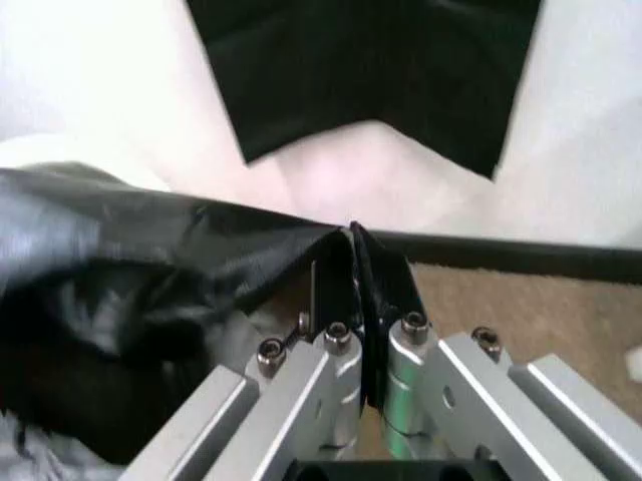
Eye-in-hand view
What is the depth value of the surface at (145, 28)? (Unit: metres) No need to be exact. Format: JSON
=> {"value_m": 0.38}
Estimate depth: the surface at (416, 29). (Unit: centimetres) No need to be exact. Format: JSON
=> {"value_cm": 28}
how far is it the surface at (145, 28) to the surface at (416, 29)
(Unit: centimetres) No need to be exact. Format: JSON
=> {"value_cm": 31}
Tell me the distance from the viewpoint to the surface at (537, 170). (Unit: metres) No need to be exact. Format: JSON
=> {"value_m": 0.39}
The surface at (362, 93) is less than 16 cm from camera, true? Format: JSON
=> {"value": false}
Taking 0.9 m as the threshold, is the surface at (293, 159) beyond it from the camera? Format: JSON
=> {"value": false}
